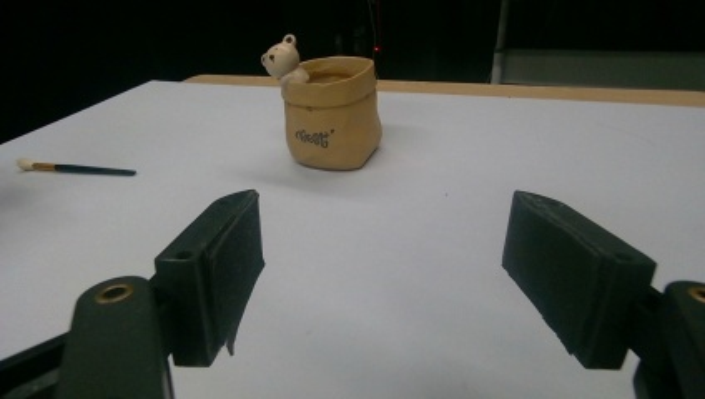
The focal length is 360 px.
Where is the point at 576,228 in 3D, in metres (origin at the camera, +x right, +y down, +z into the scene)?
(0.049, 0.006, 0.078)

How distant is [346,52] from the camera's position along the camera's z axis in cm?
183.5

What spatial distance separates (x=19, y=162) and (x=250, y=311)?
0.40 m

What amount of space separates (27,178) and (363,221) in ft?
1.24

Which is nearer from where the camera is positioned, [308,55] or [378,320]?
[378,320]

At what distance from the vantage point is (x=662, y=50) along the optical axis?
3.977ft

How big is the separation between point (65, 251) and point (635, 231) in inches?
15.15

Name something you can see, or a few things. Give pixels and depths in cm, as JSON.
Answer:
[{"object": "cup", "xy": [331, 115], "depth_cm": 27.6}, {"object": "brush", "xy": [75, 168], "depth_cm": 38.2}]

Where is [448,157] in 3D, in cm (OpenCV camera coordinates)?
(8.1, -3.5, 30.4)

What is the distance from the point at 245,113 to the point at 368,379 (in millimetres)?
376

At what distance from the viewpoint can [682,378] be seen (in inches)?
2.13

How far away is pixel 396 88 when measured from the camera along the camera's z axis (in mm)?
510

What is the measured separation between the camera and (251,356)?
17.9 cm

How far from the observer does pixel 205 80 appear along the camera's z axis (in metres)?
0.68

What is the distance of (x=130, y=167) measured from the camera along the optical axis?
1.225 feet

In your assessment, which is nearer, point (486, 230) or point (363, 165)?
point (486, 230)

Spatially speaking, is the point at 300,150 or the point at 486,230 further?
the point at 300,150

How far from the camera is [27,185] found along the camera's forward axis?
36.8 cm
